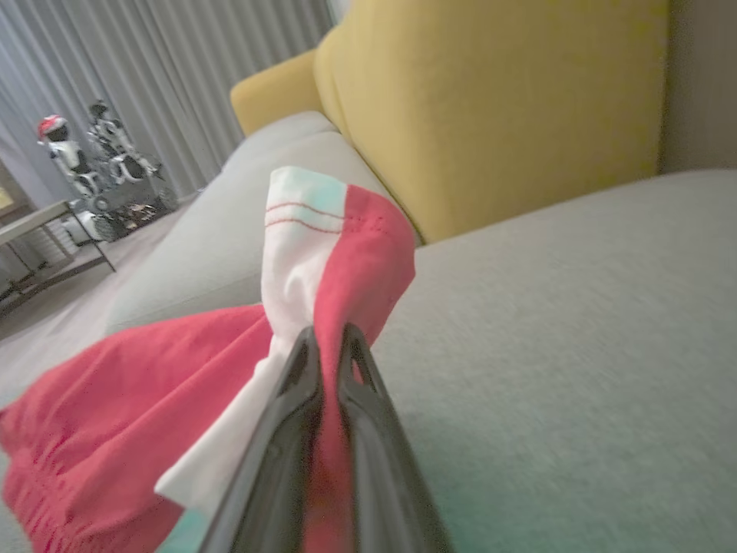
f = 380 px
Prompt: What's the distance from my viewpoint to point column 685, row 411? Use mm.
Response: Approximately 173 mm.

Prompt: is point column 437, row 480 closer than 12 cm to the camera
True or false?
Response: False.

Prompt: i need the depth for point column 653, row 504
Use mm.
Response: Approximately 145 mm.

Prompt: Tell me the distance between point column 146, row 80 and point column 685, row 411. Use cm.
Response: Approximately 400.9 cm.

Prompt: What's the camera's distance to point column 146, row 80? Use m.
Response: Approximately 3.146 m.

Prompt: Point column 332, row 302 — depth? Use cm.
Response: Approximately 9.5 cm.

